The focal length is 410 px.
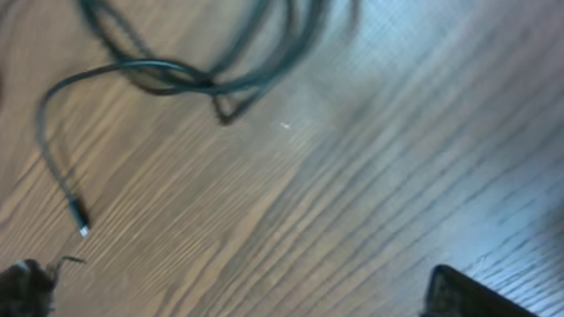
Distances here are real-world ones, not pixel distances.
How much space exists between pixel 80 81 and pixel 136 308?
7.57 inches

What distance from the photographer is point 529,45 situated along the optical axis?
0.195 metres

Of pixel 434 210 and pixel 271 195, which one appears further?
pixel 271 195

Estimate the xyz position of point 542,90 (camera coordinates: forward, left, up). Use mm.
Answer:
(198, -121, 32)

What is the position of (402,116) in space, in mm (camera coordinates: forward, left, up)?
(222, -64, 23)

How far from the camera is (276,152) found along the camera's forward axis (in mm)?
253

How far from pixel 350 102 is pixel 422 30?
0.169 feet

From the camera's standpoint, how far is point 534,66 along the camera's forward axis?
0.645 ft

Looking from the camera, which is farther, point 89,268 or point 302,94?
point 89,268

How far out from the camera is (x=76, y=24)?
276 millimetres

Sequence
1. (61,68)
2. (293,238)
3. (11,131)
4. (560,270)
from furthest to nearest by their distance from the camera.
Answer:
(11,131)
(61,68)
(293,238)
(560,270)

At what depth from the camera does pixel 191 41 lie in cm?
25.0

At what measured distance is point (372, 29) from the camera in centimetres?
21.4

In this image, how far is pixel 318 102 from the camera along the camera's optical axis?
235 millimetres

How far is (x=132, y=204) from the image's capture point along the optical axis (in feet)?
1.001

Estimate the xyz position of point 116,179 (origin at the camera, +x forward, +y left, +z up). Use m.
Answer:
(0.304, 0.128, -0.016)

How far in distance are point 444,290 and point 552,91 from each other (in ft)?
0.497

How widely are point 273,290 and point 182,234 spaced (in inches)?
3.01

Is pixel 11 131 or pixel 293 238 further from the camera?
pixel 11 131

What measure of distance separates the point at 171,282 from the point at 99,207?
0.084m

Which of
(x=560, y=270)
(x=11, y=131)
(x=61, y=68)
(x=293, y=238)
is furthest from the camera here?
(x=11, y=131)

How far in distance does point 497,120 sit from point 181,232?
213mm

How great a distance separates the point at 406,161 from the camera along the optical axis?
9.00 inches
